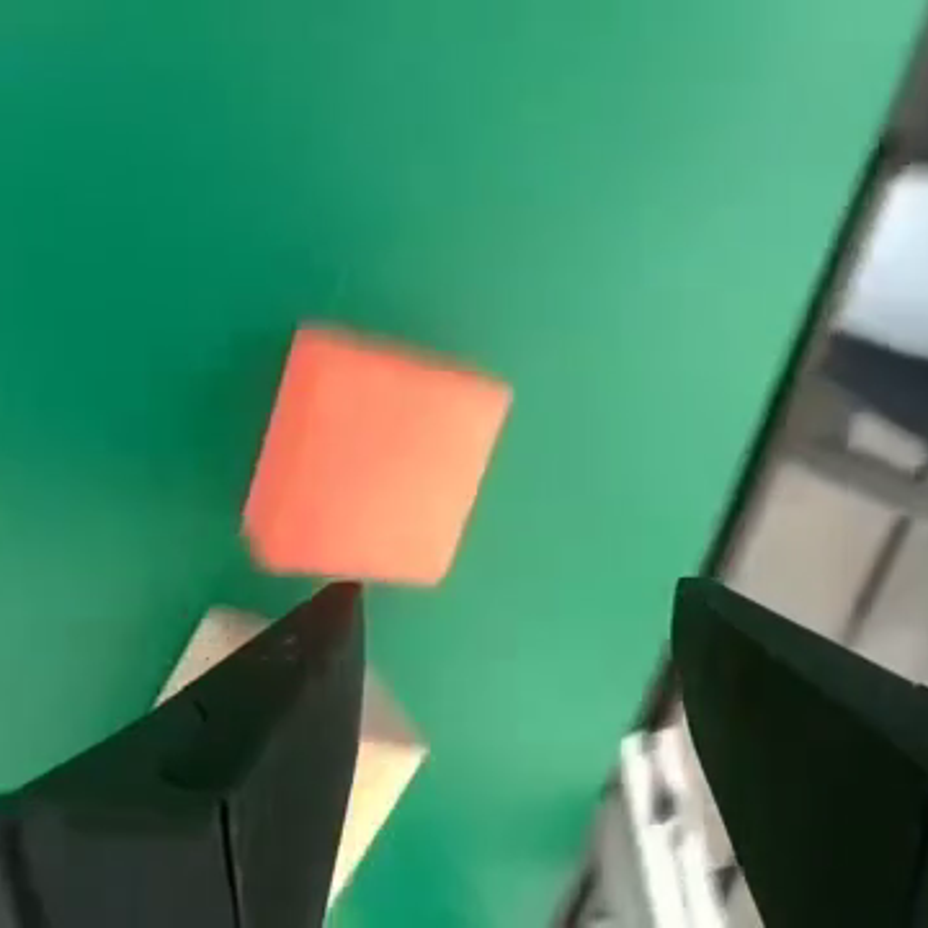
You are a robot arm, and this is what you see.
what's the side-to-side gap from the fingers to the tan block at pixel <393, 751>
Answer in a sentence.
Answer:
With respect to the gripper tips, the lateral displacement of the tan block at pixel <393, 751> is 0.7 inches left.
